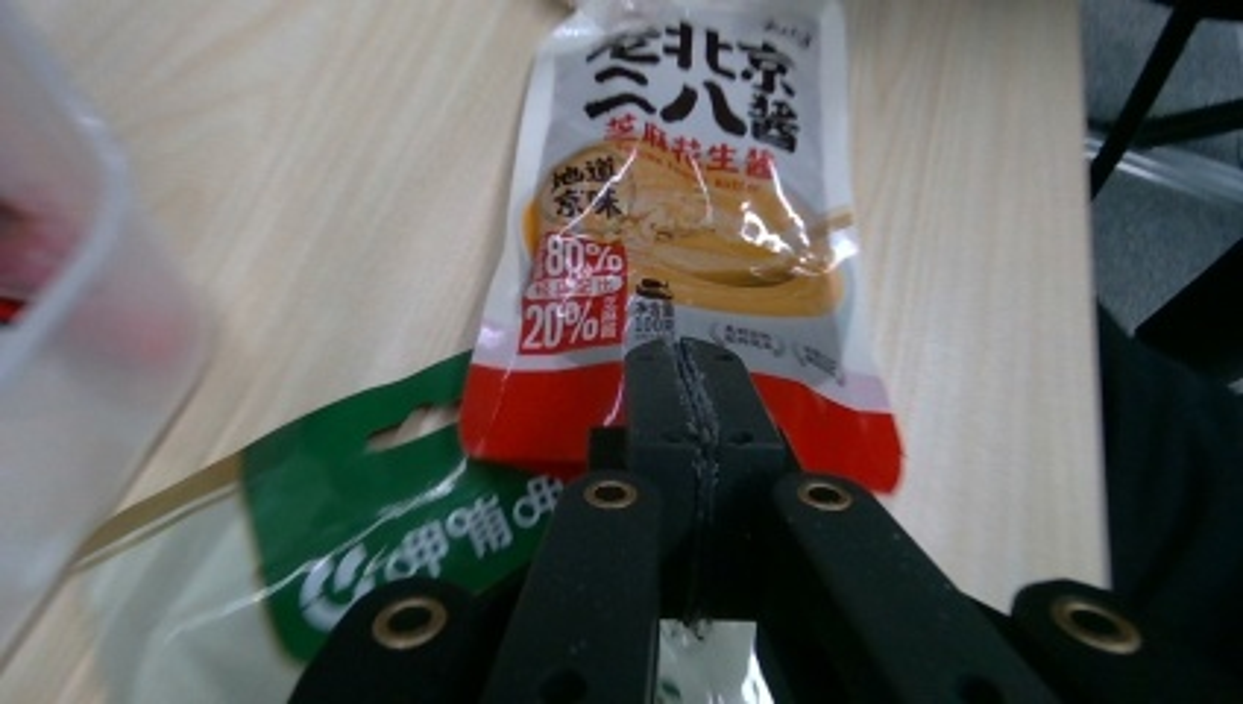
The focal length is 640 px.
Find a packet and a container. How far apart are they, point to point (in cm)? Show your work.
Packet: at (678, 227), depth ≈ 14.8 cm
Container: at (101, 315), depth ≈ 9.8 cm
Gap across the image ≈ 9.7 cm
Depth gap = 14.8 - 9.8 = 5.0 cm
Distance = √(gap across the image² + depth gap²) = √(9.7² + 5.0²) = 10.9 cm
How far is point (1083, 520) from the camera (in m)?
0.147
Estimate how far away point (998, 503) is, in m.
0.146
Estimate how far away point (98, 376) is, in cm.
10.4
